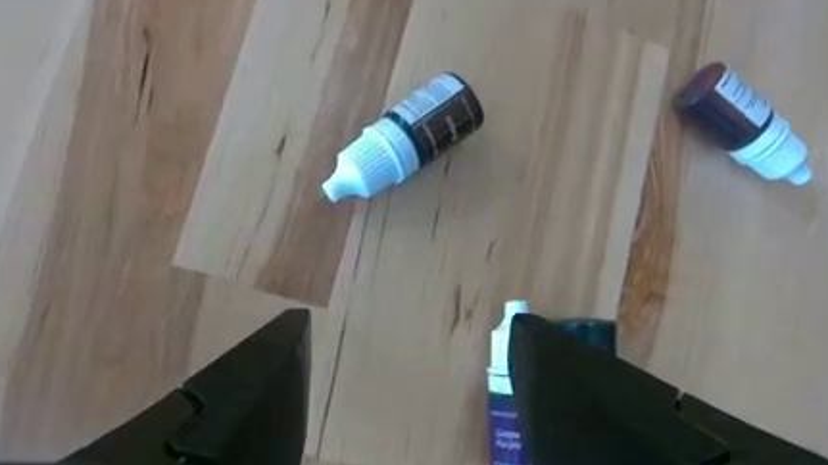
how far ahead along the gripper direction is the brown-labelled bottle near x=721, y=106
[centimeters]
Roughly 9.6 centimeters.
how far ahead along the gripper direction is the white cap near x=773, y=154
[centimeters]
Roughly 9.5 centimeters.
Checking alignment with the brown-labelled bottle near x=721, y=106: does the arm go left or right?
Right.
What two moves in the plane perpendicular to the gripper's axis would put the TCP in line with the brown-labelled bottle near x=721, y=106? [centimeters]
9.9 centimeters to the right and 2.8 centimeters up.
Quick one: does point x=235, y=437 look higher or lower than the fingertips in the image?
Lower.
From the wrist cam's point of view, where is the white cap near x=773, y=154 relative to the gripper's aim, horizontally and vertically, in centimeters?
11.8 centimeters to the right and 1.3 centimeters up.
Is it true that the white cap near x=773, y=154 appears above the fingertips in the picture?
Yes.
